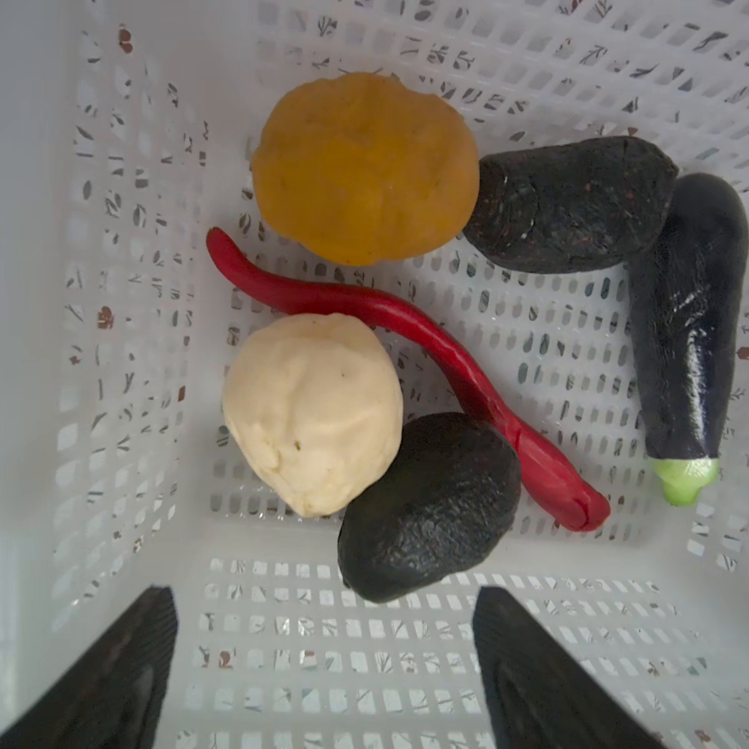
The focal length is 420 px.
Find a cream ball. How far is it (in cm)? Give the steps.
Location: (312, 391)
Edges: (268, 325), (364, 489)
Size in pixels = √((364 - 268)² + (489 - 325)²) = 190 px
True size ≈ 6.9 cm
Distance from the camera = focal length · true size / size in pixels = 420 · 6.9 / 190 = 15.3 cm
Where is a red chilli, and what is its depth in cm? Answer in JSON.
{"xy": [553, 482], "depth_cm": 21.3}
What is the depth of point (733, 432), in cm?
22.5
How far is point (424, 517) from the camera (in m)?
0.166
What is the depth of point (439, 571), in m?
0.177
